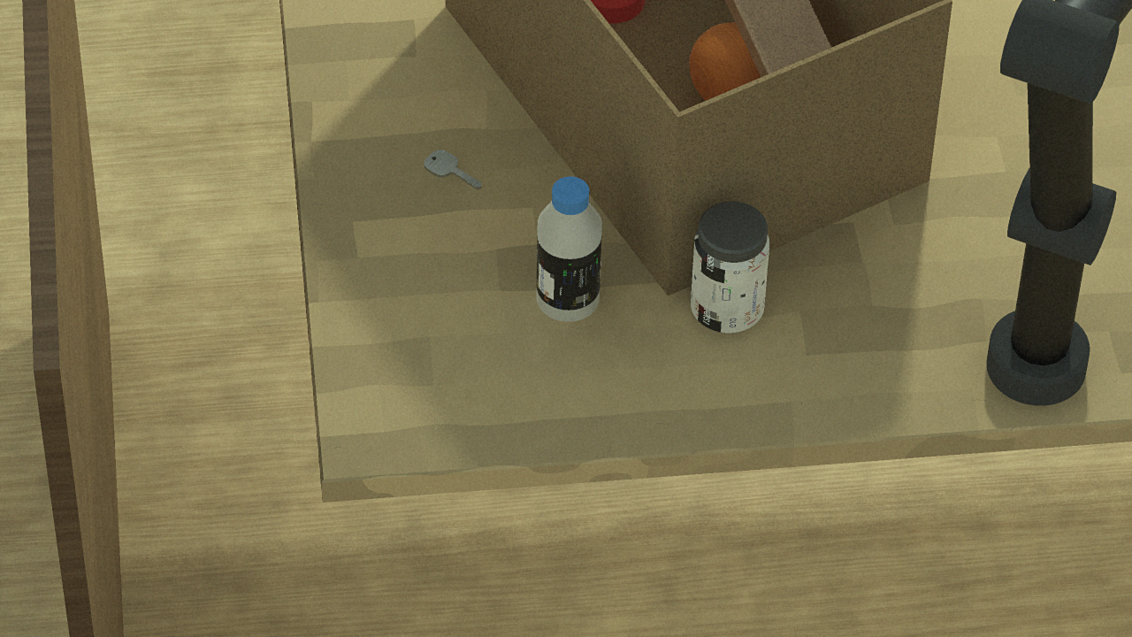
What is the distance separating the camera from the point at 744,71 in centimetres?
345.0

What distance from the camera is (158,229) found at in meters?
4.421

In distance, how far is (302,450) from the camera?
4232 mm

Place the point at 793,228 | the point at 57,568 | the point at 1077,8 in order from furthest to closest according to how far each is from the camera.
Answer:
the point at 57,568
the point at 793,228
the point at 1077,8

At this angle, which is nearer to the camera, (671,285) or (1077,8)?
(1077,8)

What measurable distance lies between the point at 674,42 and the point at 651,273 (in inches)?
10.37

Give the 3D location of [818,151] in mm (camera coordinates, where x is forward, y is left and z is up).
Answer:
(3343, -207, 137)

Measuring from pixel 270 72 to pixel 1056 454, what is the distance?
0.997 meters

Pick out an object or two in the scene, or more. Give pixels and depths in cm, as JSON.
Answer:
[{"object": "key", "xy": [447, 167], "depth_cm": 345.8}]

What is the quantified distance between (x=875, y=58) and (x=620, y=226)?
0.272 metres

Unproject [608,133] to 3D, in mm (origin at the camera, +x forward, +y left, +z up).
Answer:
(3353, -35, 153)

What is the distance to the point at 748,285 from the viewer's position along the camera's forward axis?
330.2 centimetres

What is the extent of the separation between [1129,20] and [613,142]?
52.8 centimetres

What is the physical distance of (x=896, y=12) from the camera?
338.2 centimetres

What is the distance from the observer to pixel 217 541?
4156 millimetres

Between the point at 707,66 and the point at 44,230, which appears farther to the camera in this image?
the point at 707,66

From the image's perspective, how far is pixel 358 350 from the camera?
333.3 centimetres

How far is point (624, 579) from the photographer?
13.562 ft
